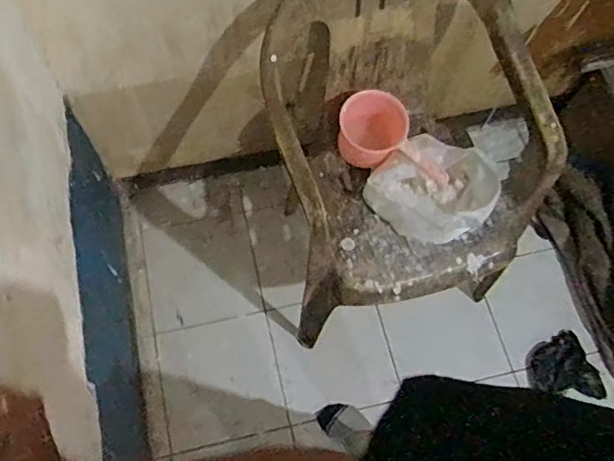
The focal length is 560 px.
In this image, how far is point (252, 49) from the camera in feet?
4.180

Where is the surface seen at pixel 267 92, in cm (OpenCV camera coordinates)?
(-7.7, -26.5, 106.8)

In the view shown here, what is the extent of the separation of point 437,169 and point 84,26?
784mm

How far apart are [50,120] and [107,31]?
219 millimetres

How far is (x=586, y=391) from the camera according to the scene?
1.636 metres

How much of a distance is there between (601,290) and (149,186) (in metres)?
1.434

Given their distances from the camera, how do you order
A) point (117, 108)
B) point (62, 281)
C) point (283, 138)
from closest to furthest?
point (62, 281) < point (283, 138) < point (117, 108)

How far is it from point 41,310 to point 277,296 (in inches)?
33.50

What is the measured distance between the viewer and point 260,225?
1.698 metres

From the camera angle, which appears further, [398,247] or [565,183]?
[565,183]

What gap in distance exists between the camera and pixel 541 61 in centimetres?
208.3

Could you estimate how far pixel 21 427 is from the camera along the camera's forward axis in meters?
0.468

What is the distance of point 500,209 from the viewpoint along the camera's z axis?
48.93 inches

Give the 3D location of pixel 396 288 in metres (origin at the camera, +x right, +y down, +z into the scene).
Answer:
(0.186, 0.121, 1.188)

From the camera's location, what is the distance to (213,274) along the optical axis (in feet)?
5.260

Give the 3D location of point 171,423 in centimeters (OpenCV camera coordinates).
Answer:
(-35.8, 50.6, 147.7)

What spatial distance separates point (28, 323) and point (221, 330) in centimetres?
87.9

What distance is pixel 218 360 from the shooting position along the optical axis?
1.587 meters

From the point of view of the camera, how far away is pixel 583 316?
1.693 metres

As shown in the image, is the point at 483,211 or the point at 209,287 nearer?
the point at 483,211

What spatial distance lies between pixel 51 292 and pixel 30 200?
0.487 feet

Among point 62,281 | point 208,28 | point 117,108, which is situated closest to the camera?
point 62,281

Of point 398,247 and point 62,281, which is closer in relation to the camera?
point 62,281
